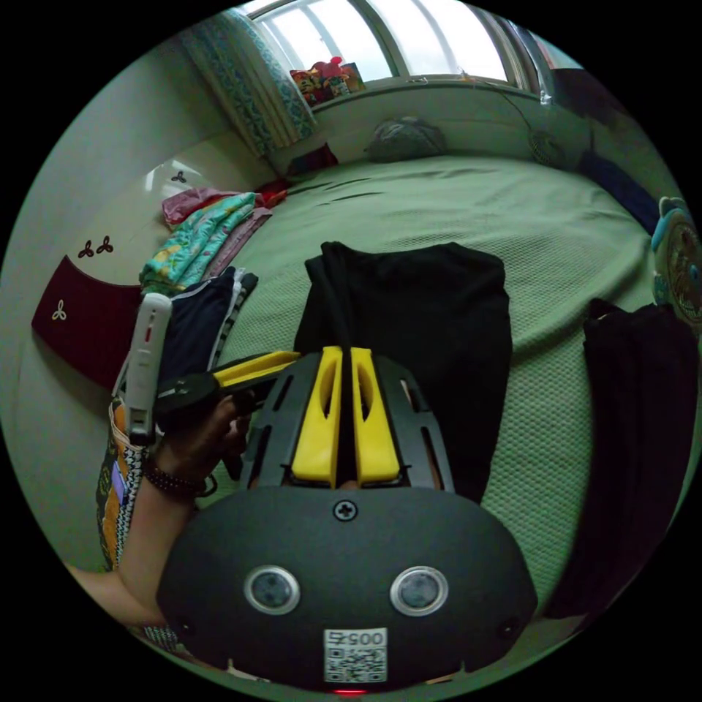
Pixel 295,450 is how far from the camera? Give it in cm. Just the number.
6.6

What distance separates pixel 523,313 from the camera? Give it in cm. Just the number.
20.7

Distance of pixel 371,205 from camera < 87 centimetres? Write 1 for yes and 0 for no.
1

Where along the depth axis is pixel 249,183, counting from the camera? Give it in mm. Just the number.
929

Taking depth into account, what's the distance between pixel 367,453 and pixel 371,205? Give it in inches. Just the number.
24.4

